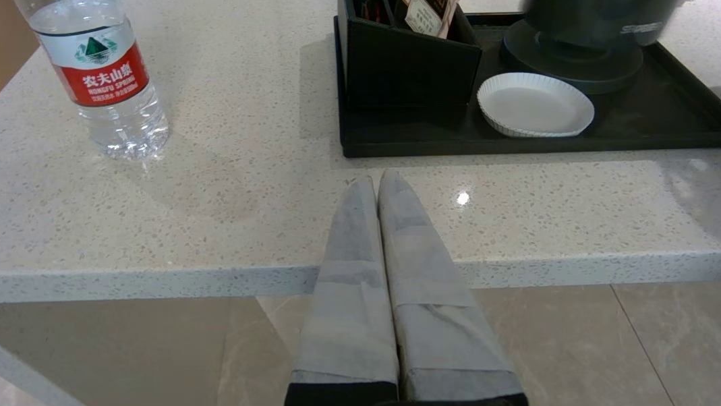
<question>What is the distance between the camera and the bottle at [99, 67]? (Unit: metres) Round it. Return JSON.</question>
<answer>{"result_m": 0.29}</answer>
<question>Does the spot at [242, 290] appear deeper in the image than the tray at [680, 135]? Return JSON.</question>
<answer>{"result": false}</answer>
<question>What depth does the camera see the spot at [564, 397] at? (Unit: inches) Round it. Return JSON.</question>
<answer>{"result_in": 42}</answer>
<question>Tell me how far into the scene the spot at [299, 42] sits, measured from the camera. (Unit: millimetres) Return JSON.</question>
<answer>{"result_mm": 515}</answer>
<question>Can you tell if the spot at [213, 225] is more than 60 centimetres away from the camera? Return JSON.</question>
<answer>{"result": false}</answer>
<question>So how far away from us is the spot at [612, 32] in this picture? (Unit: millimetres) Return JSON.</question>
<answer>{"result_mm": 410}</answer>
